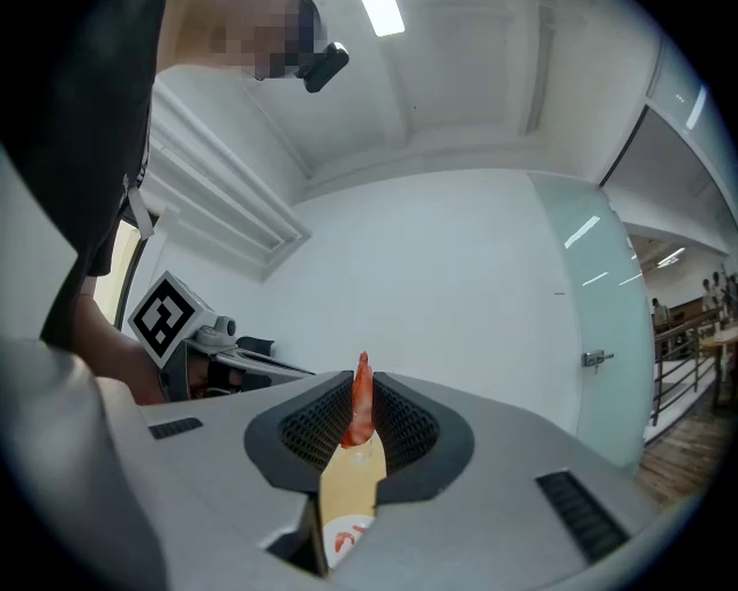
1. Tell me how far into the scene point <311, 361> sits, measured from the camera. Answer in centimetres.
That's 115.4 centimetres.
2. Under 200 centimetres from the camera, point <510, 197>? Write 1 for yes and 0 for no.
1
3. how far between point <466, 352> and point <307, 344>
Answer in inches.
approx 41.1 inches
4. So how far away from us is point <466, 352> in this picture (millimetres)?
856 millimetres.
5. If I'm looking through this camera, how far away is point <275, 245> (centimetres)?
About 163.5 centimetres.
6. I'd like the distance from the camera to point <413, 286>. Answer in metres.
Close to 1.065 metres.
